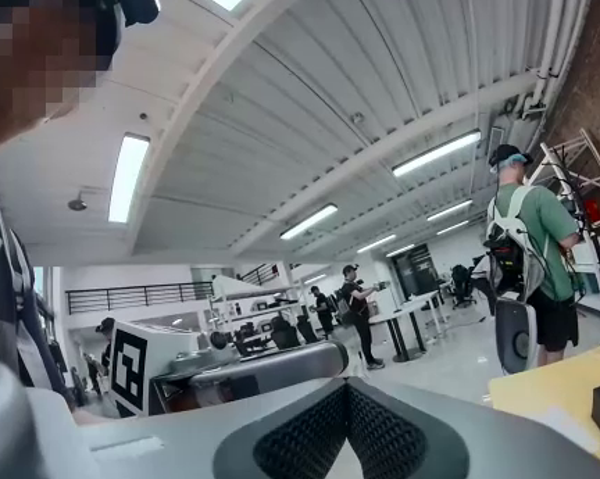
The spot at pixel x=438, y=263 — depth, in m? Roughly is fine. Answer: 4.90
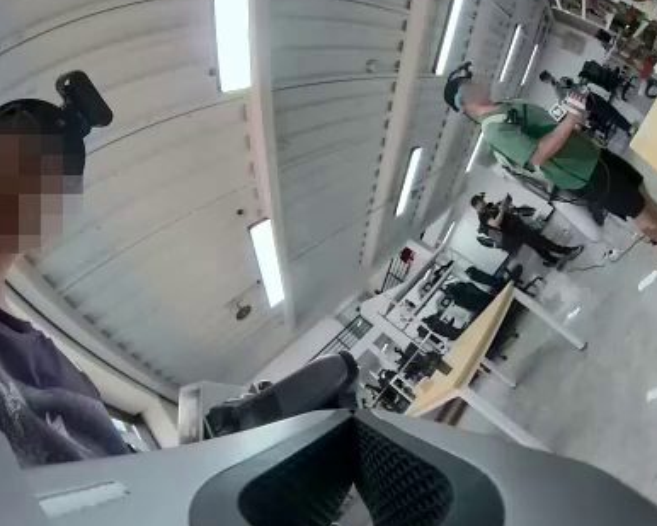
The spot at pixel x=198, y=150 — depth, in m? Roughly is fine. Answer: 1.76
